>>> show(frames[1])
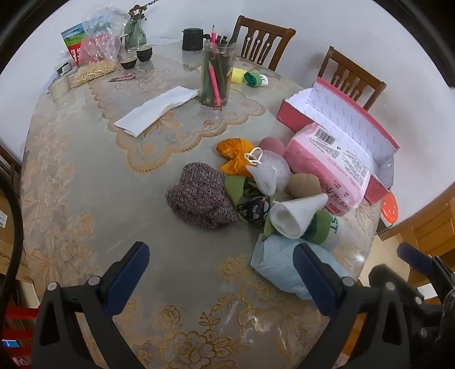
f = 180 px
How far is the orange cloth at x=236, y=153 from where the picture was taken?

about 0.238m

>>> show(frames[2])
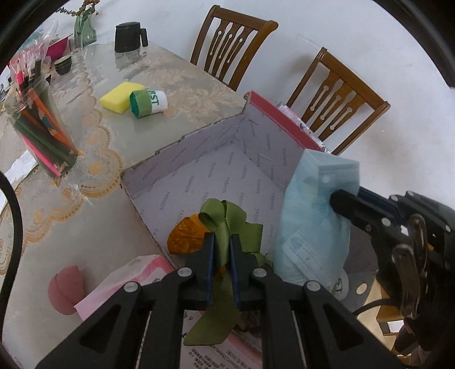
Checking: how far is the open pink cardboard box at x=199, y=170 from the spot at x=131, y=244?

about 0.118m

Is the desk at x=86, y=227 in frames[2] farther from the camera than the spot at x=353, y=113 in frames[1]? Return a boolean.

false

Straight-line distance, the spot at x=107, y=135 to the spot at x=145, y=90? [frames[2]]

about 0.092m

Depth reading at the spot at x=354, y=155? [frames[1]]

about 0.222m

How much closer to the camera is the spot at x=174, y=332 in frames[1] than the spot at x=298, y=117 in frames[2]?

0.571m

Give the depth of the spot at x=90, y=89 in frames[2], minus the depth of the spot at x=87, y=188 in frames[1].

0.042m

